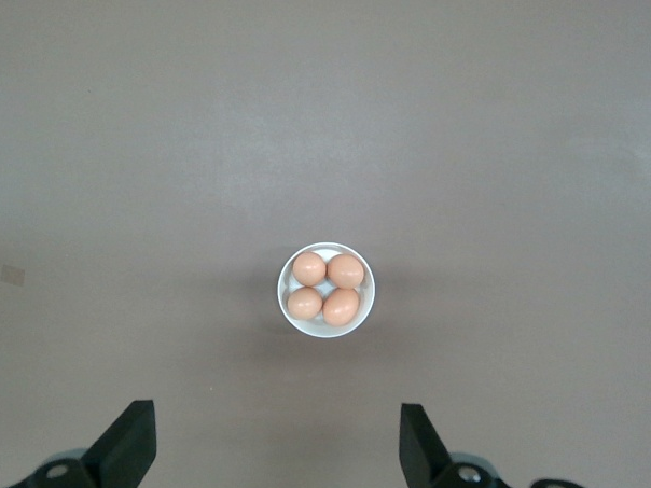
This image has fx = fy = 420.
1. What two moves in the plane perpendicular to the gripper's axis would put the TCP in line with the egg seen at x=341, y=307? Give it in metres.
Go 0.05 metres right and 0.04 metres down.
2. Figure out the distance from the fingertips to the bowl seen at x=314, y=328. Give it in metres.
I'd put it at 0.37 metres.
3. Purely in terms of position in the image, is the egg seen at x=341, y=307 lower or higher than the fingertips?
The egg seen at x=341, y=307 is higher in the image.
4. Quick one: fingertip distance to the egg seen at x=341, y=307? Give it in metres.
I estimate 0.36 metres.
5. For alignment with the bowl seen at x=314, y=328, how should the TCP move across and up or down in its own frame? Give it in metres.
Go 0.02 metres right and 0.07 metres down.
